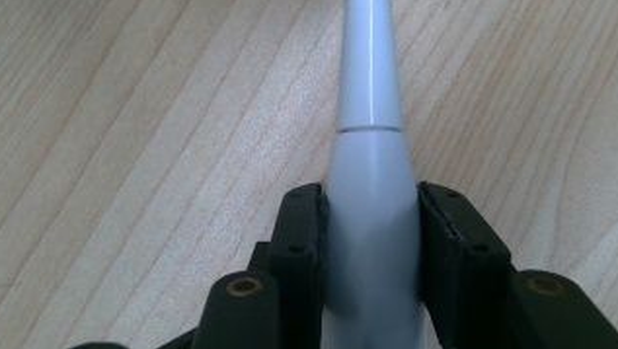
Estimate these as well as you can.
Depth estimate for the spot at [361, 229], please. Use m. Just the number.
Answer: 0.081
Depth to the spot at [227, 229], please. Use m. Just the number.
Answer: 0.112
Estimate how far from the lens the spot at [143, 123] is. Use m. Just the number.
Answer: 0.114
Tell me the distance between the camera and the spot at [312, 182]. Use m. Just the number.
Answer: 0.112
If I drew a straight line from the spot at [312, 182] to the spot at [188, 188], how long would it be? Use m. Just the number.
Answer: 0.033
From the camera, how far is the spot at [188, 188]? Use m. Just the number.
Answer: 0.113
